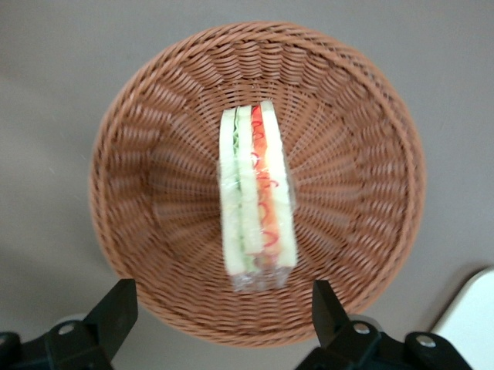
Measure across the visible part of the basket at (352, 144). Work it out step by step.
Actual size ≈ 28.8 cm
Edge pixels: (107, 258), (406, 109)
Size in the image = √((406 − 107)² + (258 − 109)²) = 334 px
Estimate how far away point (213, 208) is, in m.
0.301
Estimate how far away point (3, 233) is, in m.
0.316
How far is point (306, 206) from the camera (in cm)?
30.2
